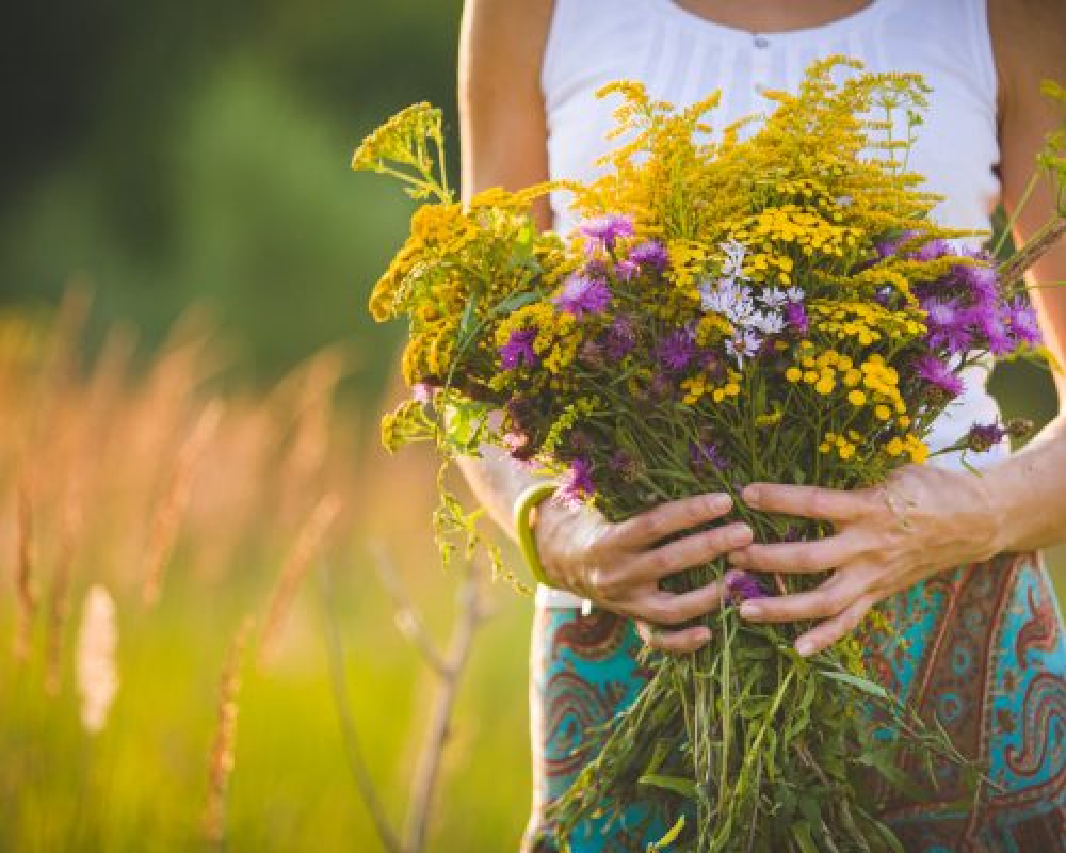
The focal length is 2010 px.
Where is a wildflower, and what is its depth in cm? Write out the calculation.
Pixel: (97, 657)
Opposite edges: (94, 732), (99, 587)
Size in pixels = sqrt((99 - 94)^2 + (732 - 587)^2) = 145 px
True size: about 12.3 cm
Depth = focal length * true size / size in pixels = 2010 * 12.3 / 145 = 170.5 cm
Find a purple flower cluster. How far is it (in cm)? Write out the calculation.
Pixel: (973, 308)
Opposite edges: (915, 256), (1035, 344)
Size in pixels = sqrt((1035 - 915)^2 + (344 - 256)^2) = 149 px
True size: about 9.2 cm
Depth = focal length * true size / size in pixels = 2010 * 9.2 / 149 = 124.1 cm
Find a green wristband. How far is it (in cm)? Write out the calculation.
Pixel: (527, 527)
Opposite edges: (531, 487), (540, 583)
Size in pixels = sqrt((540 - 531)^2 + (583 - 487)^2) = 96 px
True size: about 6.7 cm
Depth = focal length * true size / size in pixels = 2010 * 6.7 / 96 = 140.3 cm
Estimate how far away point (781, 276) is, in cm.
120.9
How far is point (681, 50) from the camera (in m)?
1.503
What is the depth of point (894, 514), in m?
1.301
